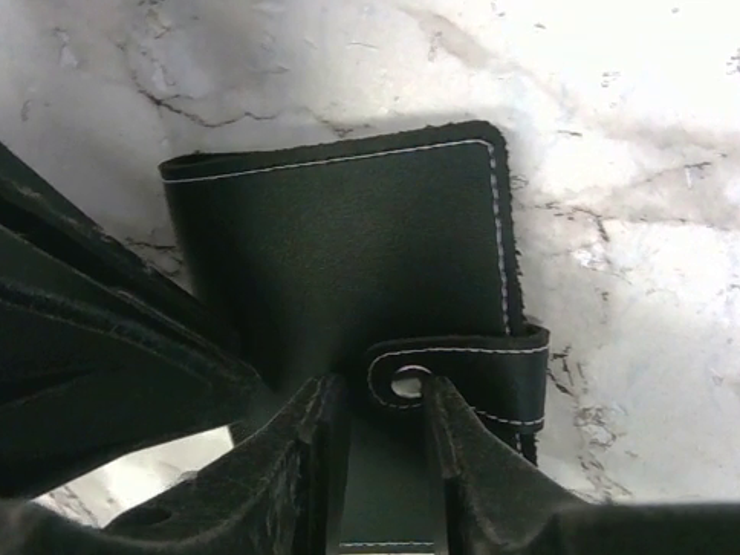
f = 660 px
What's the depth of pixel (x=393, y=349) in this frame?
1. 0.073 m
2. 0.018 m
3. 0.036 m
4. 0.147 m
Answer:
4
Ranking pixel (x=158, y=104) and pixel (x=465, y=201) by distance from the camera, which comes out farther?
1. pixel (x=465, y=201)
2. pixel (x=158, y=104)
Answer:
2
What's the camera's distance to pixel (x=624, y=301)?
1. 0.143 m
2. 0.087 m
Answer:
1
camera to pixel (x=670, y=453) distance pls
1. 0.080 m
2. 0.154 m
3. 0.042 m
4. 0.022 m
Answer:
2
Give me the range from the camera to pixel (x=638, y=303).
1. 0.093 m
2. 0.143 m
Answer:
2
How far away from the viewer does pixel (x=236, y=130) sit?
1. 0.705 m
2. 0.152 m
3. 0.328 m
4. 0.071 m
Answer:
2
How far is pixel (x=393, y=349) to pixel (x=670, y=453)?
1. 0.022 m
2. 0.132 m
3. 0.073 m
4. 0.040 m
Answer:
3
